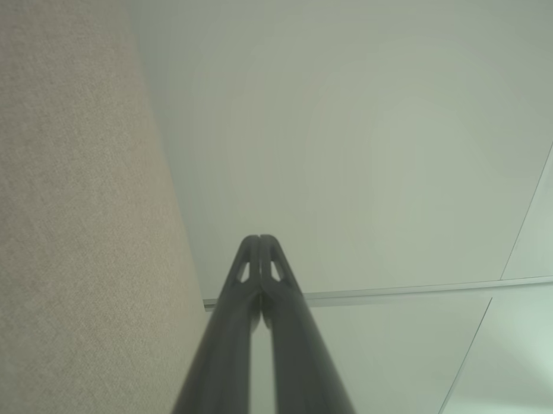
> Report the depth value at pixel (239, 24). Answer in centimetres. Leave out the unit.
63.7
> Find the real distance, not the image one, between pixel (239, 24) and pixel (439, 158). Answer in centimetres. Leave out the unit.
57.9
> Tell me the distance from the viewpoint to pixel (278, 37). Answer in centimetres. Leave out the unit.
65.1
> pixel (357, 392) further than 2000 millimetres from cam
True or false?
false
